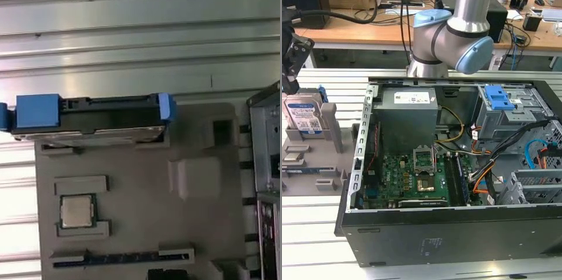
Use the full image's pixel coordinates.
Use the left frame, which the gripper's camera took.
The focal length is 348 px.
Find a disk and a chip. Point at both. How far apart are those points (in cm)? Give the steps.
Disk: pixel (87, 118), depth ≈ 22.4 cm
Chip: pixel (77, 212), depth ≈ 35.8 cm
Offset across the image ≈ 9.0 cm
Depth offset = 35.8 - 22.4 = 13.4 cm
Distance = √(offset across the image² + depth offset²) = √(9.0² + 13.4²) = 16.1 cm
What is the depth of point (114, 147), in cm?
37.0
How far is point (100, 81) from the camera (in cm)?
38.2
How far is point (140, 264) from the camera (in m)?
0.367
